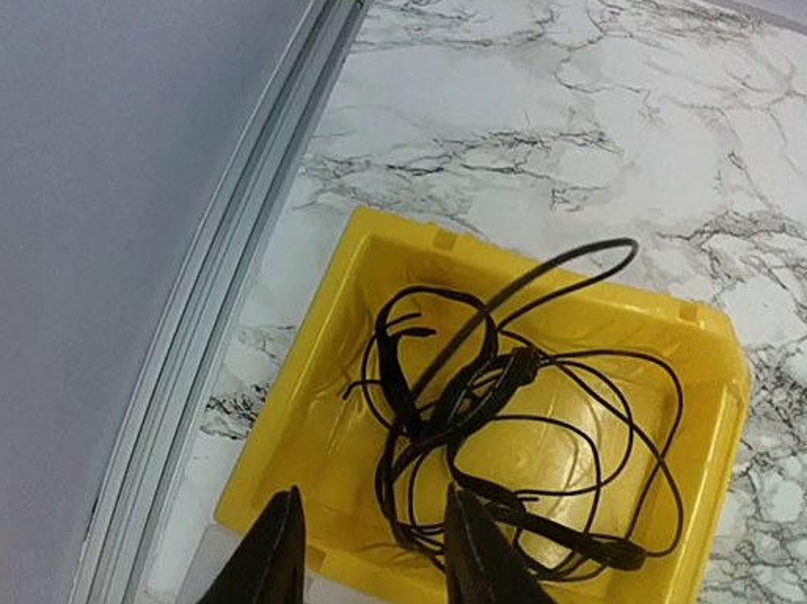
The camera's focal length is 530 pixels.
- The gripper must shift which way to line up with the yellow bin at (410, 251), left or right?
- right
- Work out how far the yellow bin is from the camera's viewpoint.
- about 18cm
